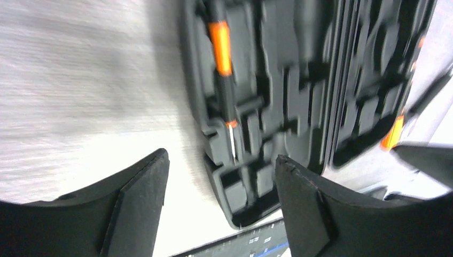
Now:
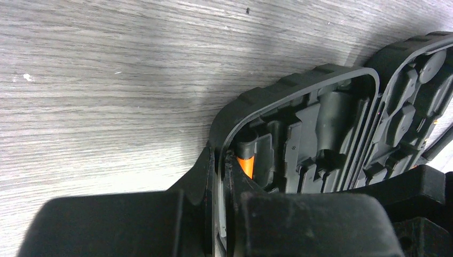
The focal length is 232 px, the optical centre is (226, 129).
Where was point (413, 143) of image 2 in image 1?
[401, 69]
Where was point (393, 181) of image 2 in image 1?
moved
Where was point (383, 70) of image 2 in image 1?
out of view
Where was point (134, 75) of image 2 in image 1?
out of view
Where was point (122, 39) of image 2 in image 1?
out of view
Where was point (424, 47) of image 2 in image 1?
out of view
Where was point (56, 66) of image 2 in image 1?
out of view
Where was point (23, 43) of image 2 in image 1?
out of view
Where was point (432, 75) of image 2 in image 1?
out of view
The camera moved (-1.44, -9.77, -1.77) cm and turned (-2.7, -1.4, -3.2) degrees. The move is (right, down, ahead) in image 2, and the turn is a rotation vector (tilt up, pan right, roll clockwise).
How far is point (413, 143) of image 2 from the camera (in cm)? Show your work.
Same point in image 1: (401, 69)
Lens distortion: small
Corrected for the turn = (401, 69) rotated by (2.7, 1.4, 3.2) degrees = (416, 66)
Parallax in y = 66 − 143 = -77 px
Pixels from centre = 66 − 129 = -63 px
Depth = (focal length × move down − pixels from centre × move ahead) ÷ parallax = (232 × (-9.77) − (-63) × (-1.77)) ÷ (-77) = (-2266.64 − 111.51) ÷ (-77) = -2378.15 ÷ (-77) = 30.9 cm
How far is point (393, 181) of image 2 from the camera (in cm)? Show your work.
Same point in image 1: it moved, so can't triangulate
Estimated depth ≈ 12.4 cm
